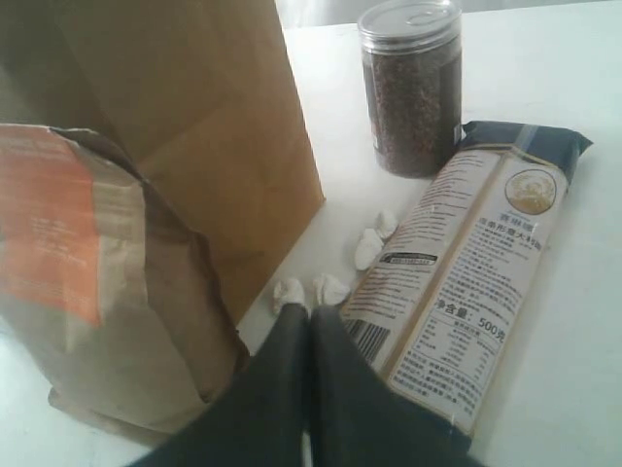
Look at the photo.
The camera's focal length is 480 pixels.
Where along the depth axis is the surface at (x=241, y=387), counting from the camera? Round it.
The depth is 8 cm.
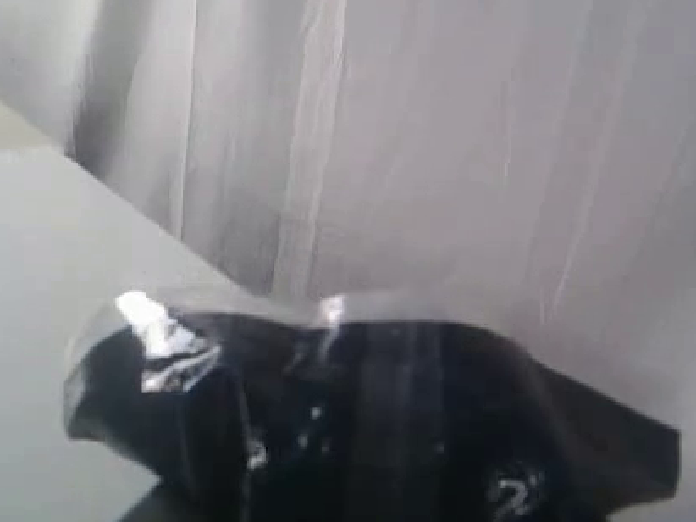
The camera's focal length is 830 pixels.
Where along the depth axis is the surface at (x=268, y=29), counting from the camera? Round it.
The depth is 75 cm.
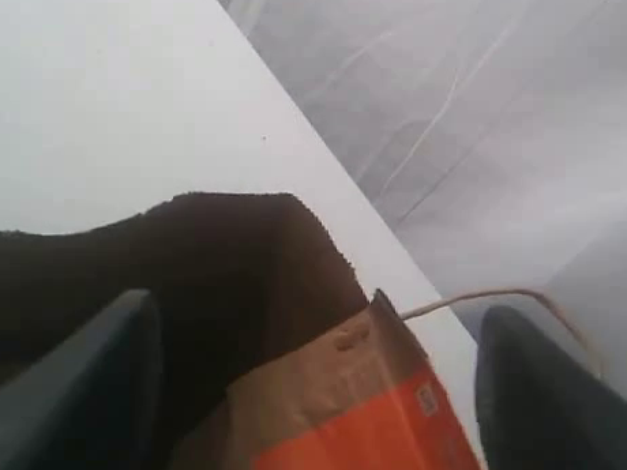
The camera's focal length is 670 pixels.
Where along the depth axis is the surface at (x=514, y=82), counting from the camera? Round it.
The depth is 62 cm.
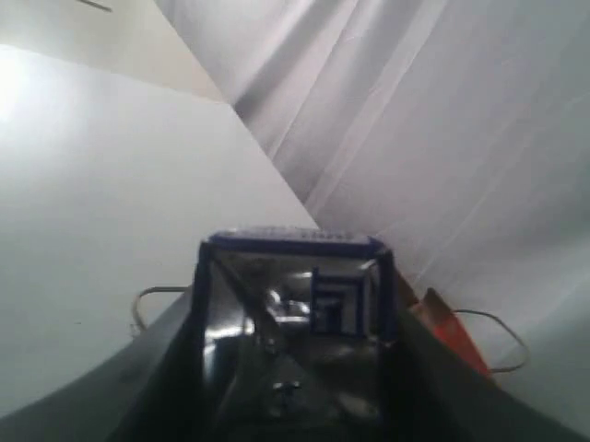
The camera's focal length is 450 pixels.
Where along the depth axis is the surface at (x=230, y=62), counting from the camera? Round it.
The depth is 139 cm.
